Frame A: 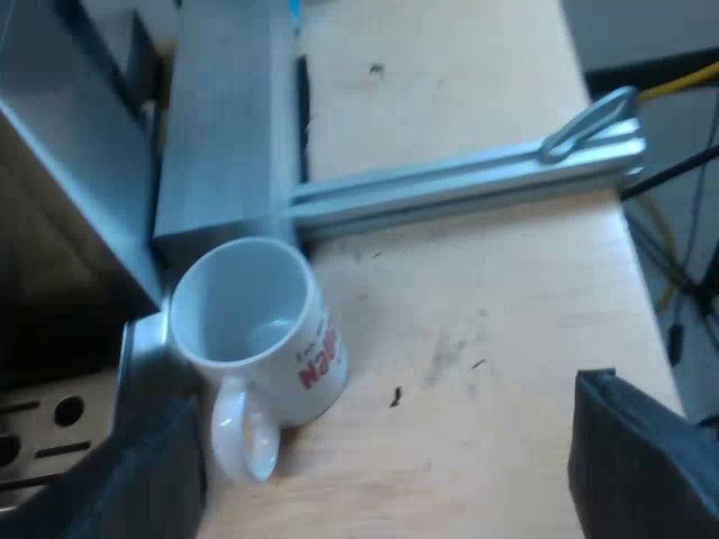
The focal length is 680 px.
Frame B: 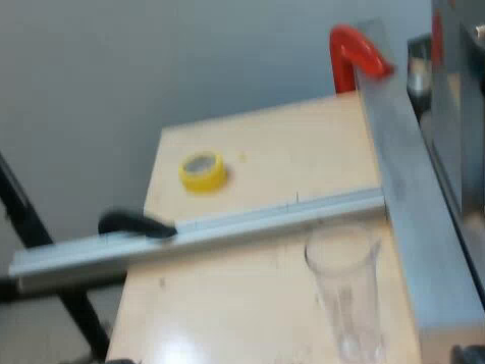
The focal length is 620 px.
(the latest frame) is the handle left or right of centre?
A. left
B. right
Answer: B. right
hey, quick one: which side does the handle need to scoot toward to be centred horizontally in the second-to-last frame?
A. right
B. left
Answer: A. right
